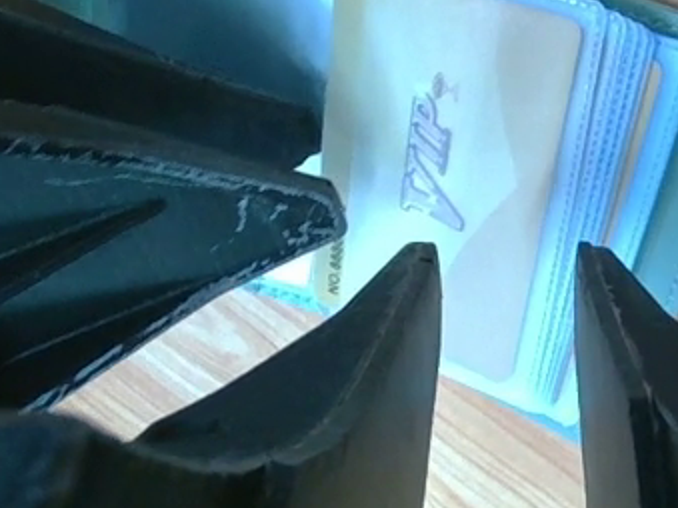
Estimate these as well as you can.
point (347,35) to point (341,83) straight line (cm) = 1
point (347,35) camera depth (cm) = 18
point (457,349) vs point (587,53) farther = point (457,349)
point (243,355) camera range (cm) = 26
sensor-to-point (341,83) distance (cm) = 18
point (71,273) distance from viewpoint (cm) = 17
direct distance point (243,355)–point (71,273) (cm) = 10
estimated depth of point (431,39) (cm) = 17
